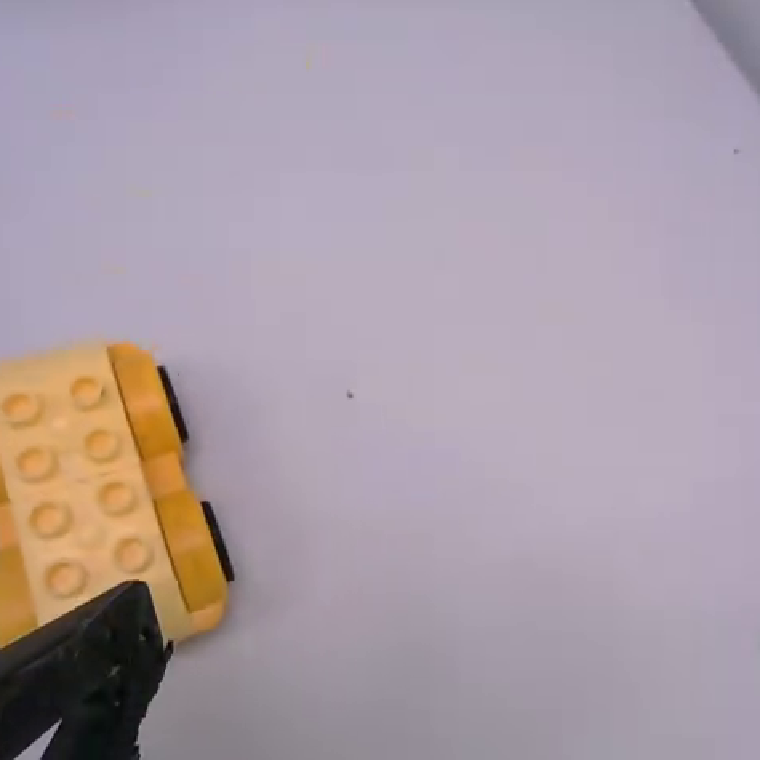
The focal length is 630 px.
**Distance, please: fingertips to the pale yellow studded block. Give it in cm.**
12.0 centimetres

